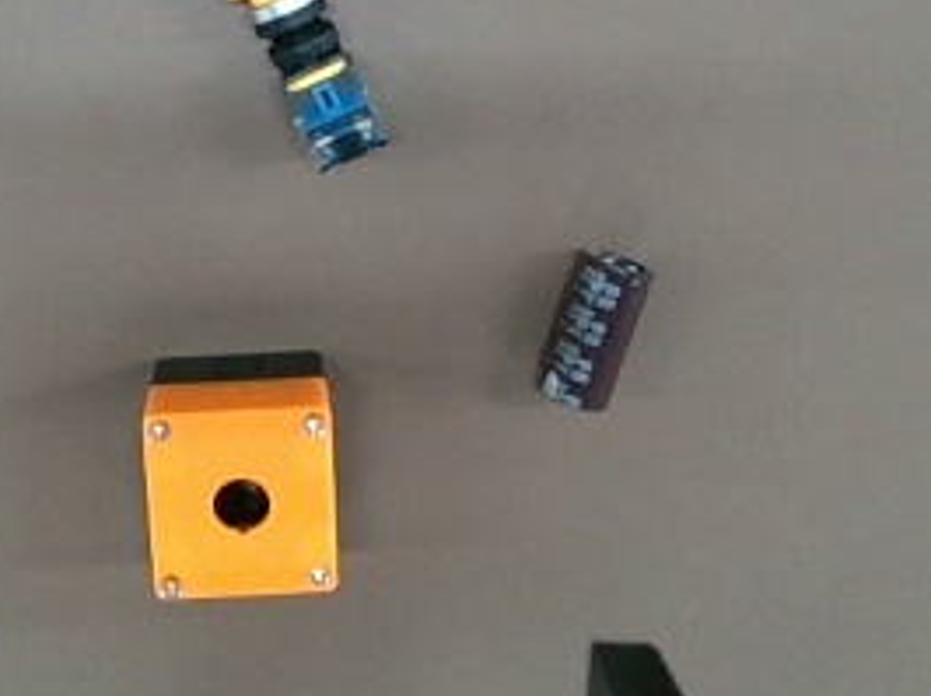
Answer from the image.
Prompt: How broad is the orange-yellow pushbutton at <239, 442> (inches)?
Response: 2.8

